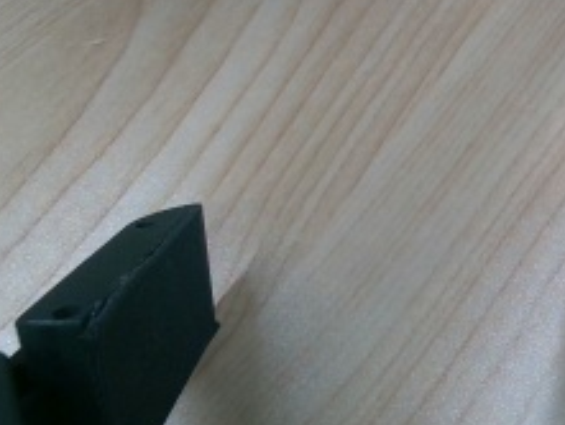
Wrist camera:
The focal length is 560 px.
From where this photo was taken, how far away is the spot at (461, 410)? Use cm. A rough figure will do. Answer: 9 cm
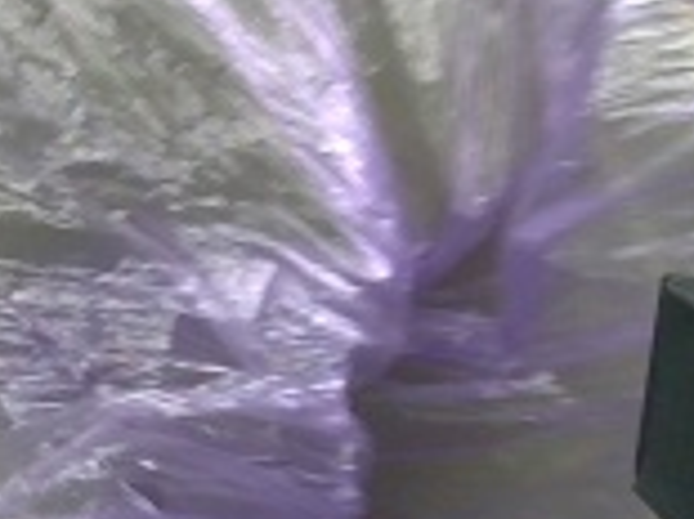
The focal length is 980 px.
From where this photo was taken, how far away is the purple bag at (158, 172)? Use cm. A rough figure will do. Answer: 19 cm
